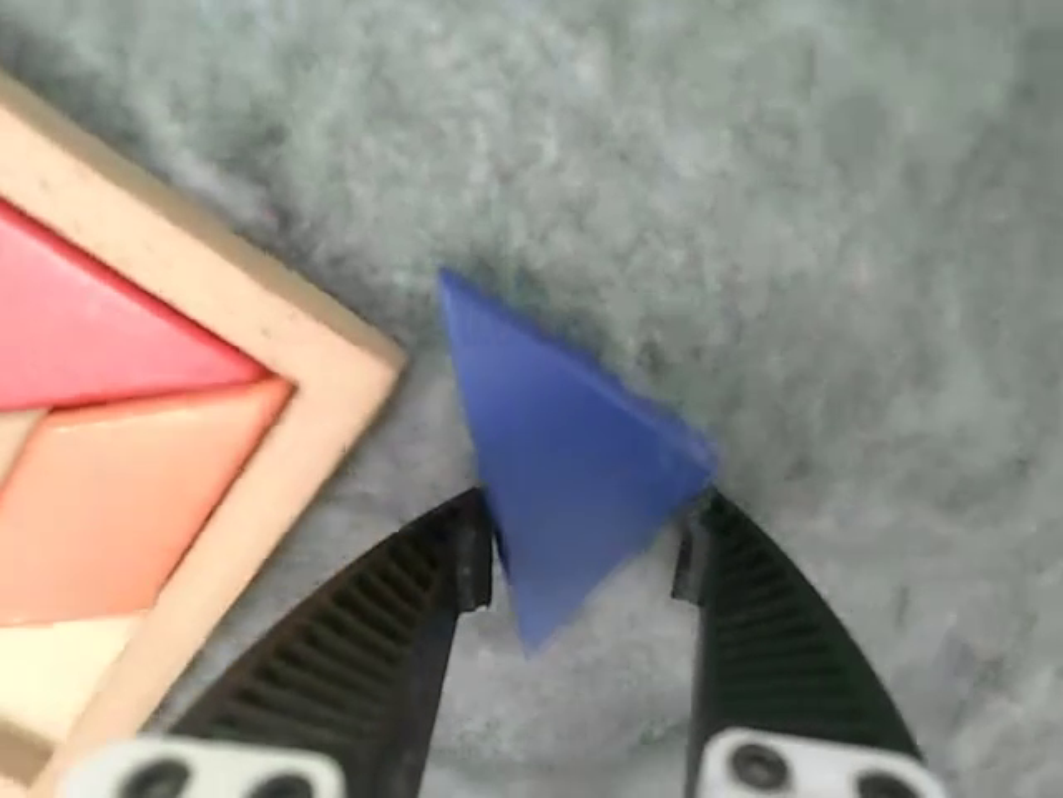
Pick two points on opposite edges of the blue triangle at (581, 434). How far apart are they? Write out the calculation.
Real size ≈ 2.8 cm
Endpoints: (475, 463), (664, 412)
Apparent size = √((664 − 475)² + (463 − 412)²) = 196 px
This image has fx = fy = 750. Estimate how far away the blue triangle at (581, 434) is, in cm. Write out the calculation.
Distance from the camera = focal length × real size ÷ apparent size = 750 × 2.8 ÷ 196 = 10.7 cm
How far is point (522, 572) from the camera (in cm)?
11.9
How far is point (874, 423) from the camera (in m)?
0.111
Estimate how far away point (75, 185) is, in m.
0.091
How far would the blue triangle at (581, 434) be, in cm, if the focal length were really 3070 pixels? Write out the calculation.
Distance from the camera = focal length × real size ÷ apparent size = 3070 × 2.8 ÷ 196 = 43.9 cm
